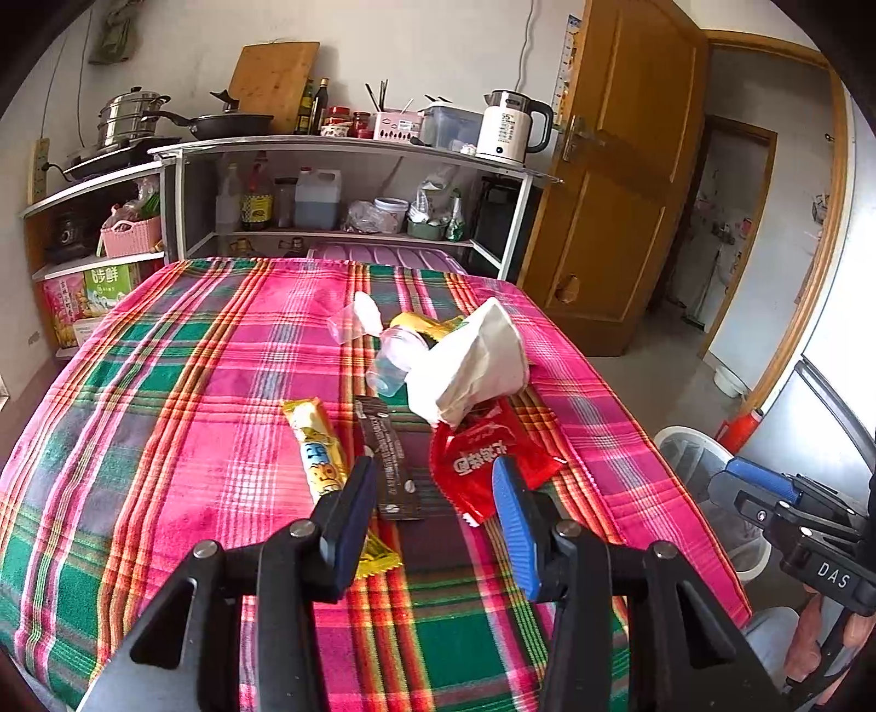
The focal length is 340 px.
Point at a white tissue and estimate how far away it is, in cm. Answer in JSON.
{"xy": [474, 365], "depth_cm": 21.9}
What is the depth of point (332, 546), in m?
0.068
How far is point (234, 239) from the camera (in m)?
1.006
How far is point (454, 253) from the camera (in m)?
1.343
